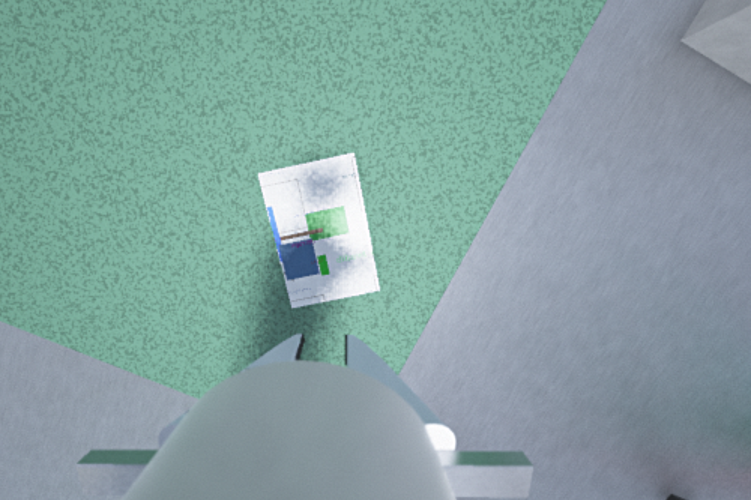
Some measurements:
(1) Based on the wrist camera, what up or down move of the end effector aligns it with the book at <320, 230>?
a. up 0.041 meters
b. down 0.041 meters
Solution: a
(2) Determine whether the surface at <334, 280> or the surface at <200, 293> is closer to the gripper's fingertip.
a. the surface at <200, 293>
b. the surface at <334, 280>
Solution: b
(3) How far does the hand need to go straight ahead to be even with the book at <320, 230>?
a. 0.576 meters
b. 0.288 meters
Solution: b
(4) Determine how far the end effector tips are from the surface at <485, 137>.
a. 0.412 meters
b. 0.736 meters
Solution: a
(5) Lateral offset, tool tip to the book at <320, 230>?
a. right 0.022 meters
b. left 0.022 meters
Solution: b
